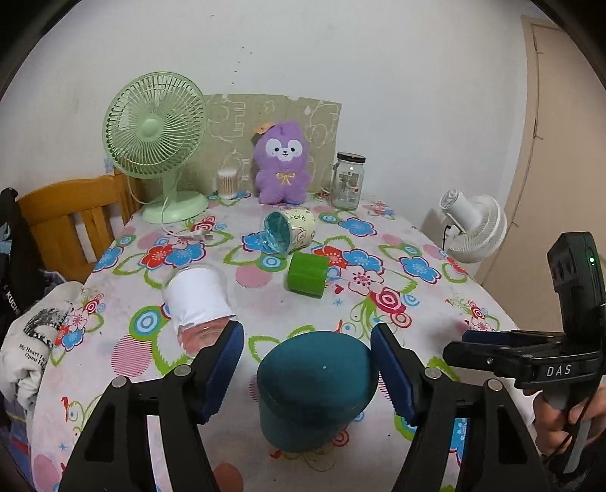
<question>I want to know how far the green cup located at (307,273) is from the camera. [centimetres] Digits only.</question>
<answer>28.3</answer>
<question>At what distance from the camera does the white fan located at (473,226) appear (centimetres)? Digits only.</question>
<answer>67.3</answer>
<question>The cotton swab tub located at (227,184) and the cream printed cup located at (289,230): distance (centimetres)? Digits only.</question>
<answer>32.0</answer>
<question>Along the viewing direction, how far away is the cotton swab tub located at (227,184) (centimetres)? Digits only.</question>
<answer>56.3</answer>
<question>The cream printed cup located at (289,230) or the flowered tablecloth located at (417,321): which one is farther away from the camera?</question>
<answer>cream printed cup</answer>
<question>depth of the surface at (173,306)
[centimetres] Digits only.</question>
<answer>19.3</answer>
